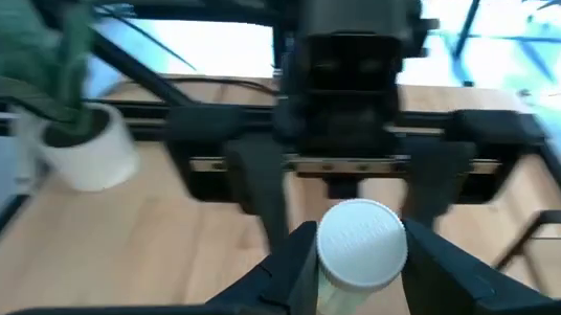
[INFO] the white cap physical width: 25 mm
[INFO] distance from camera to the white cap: 92 mm
